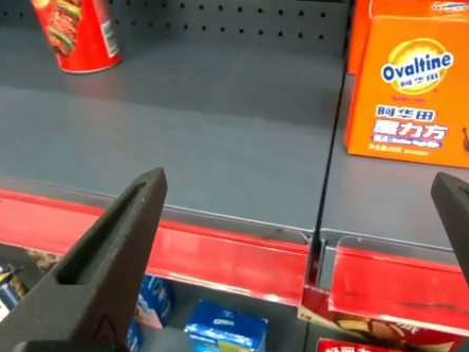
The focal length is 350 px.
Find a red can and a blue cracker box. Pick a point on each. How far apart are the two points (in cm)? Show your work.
Red can: at (73, 19), depth ≈ 34.6 cm
Blue cracker box: at (225, 331), depth ≈ 45.9 cm
Difference across the image ≈ 38.5 cm
Depth difference = 45.9 − 34.6 = 11.3 cm
Total distance = √(difference across the image² + depth difference²) = √(38.5² + 11.3²) = 40.1 cm
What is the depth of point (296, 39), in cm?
43.1
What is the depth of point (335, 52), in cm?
42.4
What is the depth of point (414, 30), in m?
0.201
